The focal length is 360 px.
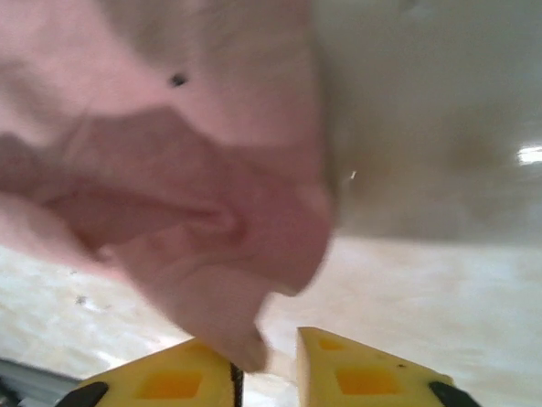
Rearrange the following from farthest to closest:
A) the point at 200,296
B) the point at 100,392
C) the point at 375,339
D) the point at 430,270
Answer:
the point at 375,339
the point at 430,270
the point at 200,296
the point at 100,392

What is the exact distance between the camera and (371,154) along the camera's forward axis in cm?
8.8

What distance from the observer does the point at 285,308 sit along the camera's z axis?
137mm

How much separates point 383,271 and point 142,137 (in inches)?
3.19

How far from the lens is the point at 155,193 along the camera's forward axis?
0.107 m

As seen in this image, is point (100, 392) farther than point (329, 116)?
No

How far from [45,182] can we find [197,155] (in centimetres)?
6.0

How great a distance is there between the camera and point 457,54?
7.0 centimetres

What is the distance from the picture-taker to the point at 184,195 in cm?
10.5

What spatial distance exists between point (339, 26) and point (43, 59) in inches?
3.19

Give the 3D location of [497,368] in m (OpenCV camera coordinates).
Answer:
(0.074, 0.054, 0.117)

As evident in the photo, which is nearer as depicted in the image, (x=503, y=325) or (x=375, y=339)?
(x=503, y=325)

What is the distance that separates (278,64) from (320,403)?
6.7 cm

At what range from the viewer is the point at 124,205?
11.2 cm

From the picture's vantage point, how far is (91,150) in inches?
4.25

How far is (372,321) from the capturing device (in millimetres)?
124

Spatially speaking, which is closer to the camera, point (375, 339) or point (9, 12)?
point (9, 12)

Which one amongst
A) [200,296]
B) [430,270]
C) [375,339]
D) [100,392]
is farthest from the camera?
[375,339]

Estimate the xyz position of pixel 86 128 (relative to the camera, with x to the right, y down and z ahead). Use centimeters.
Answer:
(-5.5, -2.2, 10.6)

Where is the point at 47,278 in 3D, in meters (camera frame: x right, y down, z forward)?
(-0.124, 0.042, 0.196)

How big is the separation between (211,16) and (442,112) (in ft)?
0.175

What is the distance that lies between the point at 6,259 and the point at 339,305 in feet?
0.621

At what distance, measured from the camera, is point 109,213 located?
11.3 cm
